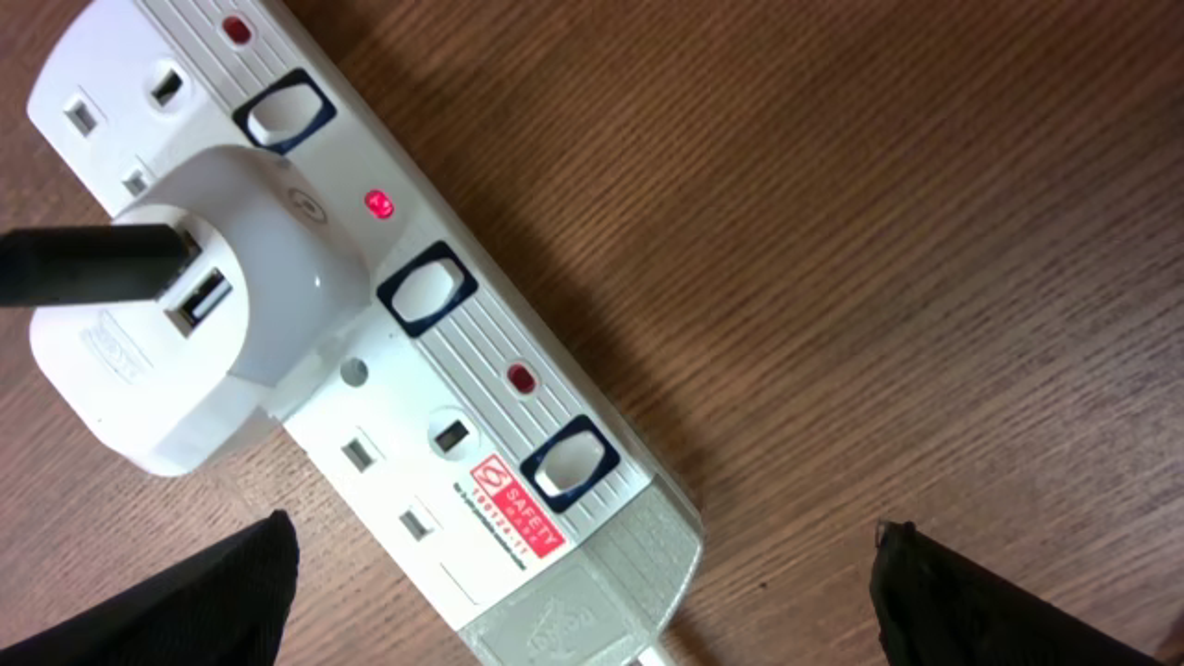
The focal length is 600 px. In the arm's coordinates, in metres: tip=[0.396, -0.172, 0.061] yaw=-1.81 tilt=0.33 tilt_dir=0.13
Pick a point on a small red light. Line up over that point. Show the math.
Small red light: at (380, 204)
Spot straight below the gripper: (612, 451)
Gap right in the picture ≈ -0.055 m
Gap up in the picture ≈ 0.059 m
Picture right, in the arm's axes = (cos(yaw), sin(yaw)) = (cos(-1.81), sin(-1.81)) = (-0.237, -0.972)
Picture up, in the arm's axes = (-sin(yaw), cos(yaw)) = (0.972, -0.237)
Move = gap right × picture right + gap up × picture up = -0.055 × (-0.237, -0.972) + 0.059 × (0.972, -0.237) = (0.070, 0.039) m
New position = tip + move = (0.396, -0.172) + (0.070, 0.039) = (0.466, -0.133) m
Length of the move = √(0.070² + 0.039²) = 0.080 m
Lined up already (within 0.02 m)? 0.080 ≥ 0.02, so no
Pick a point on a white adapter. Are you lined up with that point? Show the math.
White adapter: at (343, 324)
Spot straight below the gripper: (612, 451)
Gap right in the picture ≈ -0.057 m
Gap up in the picture ≈ 0.031 m
Picture right, in the arm's axes = (cos(yaw), sin(yaw)) = (cos(-1.81), sin(-1.81)) = (-0.237, -0.972)
Picture up, in the arm's axes = (-sin(yaw), cos(yaw)) = (0.972, -0.237)
Move = gap right × picture right + gap up × picture up = -0.057 × (-0.237, -0.972) + 0.031 × (0.972, -0.237) = (0.044, 0.048) m
New position = tip + move = (0.396, -0.172) + (0.044, 0.048) = (0.440, -0.124) m
Length of the move = √(0.044² + 0.048²) = 0.065 m
Lined up (within 0.02 m)? 0.065 ≥ 0.02, so no
